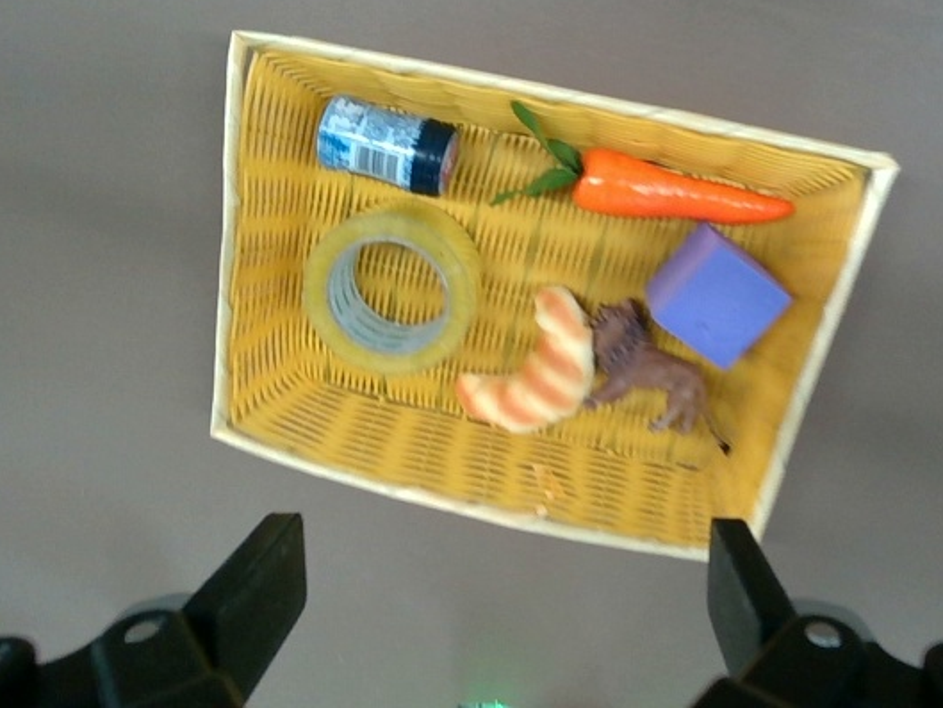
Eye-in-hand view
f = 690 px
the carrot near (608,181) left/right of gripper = Right.
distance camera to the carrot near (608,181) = 43 cm.
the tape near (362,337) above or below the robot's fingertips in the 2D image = Above.
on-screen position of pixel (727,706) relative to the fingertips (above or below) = Below.
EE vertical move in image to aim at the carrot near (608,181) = Up.
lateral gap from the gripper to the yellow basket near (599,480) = Right: 4 cm.
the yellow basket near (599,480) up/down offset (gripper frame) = Down: 12 cm.
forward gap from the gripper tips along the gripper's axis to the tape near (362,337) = 31 cm.
